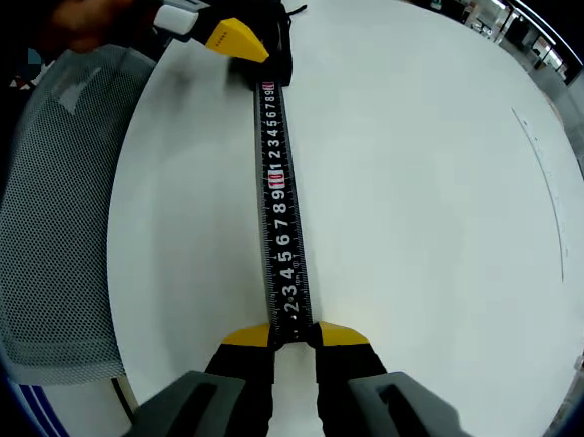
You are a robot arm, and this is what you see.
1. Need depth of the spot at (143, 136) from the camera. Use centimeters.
around 17.4 cm
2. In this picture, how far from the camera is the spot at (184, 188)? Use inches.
around 6.0 in
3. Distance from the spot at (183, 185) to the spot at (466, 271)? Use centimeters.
around 23.8 cm
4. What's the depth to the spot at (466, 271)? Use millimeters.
around 123 mm
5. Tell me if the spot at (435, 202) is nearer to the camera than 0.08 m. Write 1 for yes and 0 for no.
0
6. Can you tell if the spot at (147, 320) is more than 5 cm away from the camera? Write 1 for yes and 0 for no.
1
